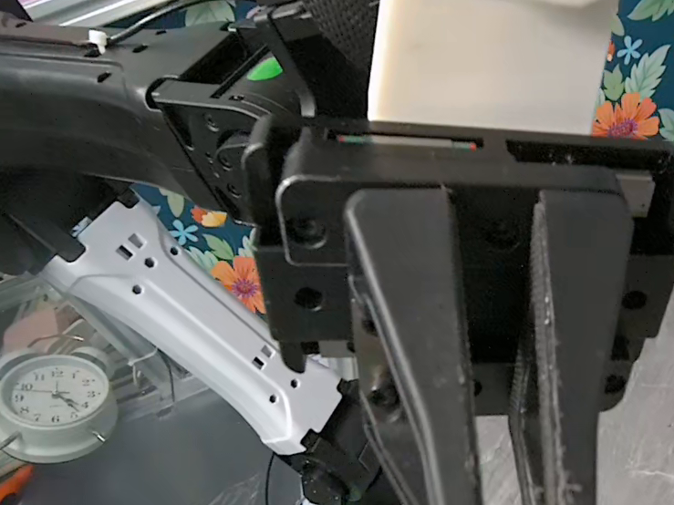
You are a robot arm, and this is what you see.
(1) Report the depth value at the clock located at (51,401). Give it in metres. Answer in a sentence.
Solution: The distance between the lens and the clock located at (51,401) is 0.820 metres.
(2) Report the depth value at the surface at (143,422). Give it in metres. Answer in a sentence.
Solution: The distance between the lens and the surface at (143,422) is 0.839 metres.
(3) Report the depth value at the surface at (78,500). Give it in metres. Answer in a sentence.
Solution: The distance between the lens and the surface at (78,500) is 0.788 metres.
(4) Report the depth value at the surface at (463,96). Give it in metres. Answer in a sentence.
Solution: The distance between the lens and the surface at (463,96) is 0.136 metres.
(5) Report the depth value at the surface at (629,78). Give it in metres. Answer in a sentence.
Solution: The distance between the lens and the surface at (629,78) is 0.713 metres.
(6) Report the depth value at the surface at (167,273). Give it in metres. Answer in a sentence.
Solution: The distance between the lens and the surface at (167,273) is 0.475 metres.
